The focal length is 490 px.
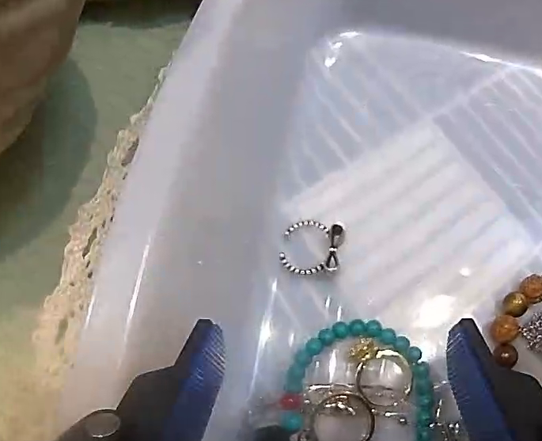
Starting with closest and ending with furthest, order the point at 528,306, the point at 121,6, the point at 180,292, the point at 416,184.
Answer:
the point at 180,292
the point at 528,306
the point at 416,184
the point at 121,6

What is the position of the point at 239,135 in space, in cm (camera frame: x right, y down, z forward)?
(-1.0, -2.6, 15.1)

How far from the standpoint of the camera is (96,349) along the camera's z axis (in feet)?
0.335

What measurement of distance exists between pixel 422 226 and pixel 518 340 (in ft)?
0.195

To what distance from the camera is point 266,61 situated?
0.168m

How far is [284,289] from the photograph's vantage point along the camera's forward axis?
0.176m

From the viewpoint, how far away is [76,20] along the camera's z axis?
0.132 m

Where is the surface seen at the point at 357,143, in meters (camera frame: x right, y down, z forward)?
(0.036, -0.032, 0.200)

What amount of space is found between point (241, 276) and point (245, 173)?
0.034 m

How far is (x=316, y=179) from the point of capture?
0.193 m

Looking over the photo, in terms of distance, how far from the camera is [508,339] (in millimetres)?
159

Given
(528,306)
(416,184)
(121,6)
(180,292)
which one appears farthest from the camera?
(121,6)

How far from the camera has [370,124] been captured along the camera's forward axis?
8.00 inches

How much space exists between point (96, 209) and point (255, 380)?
0.080 meters

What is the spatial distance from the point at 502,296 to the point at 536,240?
0.099ft

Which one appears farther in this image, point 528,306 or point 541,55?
point 541,55

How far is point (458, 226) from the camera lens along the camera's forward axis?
184 millimetres

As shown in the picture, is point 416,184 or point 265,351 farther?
point 416,184

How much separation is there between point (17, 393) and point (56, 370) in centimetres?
3.7

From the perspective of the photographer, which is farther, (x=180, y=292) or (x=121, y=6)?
(x=121, y=6)

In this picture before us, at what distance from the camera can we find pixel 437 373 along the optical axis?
162 mm

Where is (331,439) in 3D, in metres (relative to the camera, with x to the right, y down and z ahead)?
(0.019, 0.075, 0.154)
